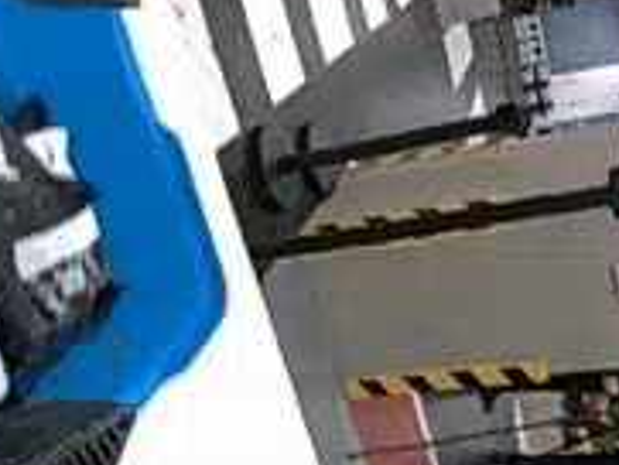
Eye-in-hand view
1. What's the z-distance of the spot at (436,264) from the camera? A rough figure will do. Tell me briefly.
That's 2.6 metres.
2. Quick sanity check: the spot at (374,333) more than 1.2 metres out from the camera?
yes
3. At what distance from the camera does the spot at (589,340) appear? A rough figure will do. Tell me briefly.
It's 2.6 metres away.
